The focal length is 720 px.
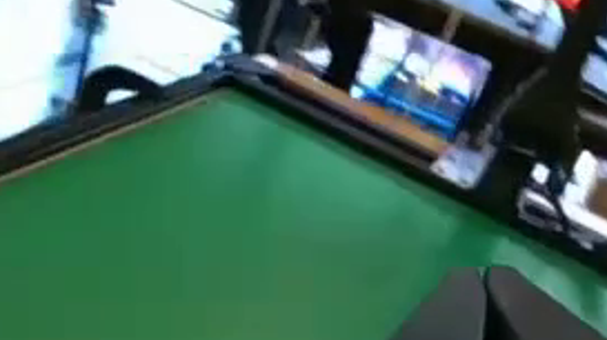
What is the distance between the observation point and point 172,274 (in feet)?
1.836

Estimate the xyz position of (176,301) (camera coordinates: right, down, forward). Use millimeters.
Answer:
(-90, 95, 536)

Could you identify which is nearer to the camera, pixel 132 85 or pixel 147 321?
pixel 147 321

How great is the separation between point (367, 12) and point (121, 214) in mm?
737

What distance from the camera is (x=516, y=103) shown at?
765mm

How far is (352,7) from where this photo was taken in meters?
1.240

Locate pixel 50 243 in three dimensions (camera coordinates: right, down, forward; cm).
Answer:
(-18.1, 5.3, 54.5)

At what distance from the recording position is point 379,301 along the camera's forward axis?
0.619 meters

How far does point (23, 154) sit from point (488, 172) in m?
0.496

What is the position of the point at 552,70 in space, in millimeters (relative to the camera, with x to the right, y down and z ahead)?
(266, -107, 742)

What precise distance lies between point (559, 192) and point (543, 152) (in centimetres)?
6.8

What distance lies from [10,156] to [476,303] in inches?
23.14

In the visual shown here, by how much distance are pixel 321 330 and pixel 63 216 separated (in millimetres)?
216

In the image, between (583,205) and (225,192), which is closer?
(225,192)

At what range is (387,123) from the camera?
0.958 m

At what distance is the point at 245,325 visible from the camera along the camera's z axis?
534 mm

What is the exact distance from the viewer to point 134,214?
611 millimetres

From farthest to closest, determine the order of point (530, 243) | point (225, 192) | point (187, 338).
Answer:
1. point (530, 243)
2. point (225, 192)
3. point (187, 338)

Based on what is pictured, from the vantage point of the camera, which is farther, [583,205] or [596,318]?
[583,205]

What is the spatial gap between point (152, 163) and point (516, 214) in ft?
1.373

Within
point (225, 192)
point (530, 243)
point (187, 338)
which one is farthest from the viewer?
point (530, 243)

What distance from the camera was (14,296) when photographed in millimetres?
487

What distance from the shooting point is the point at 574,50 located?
2.389 feet
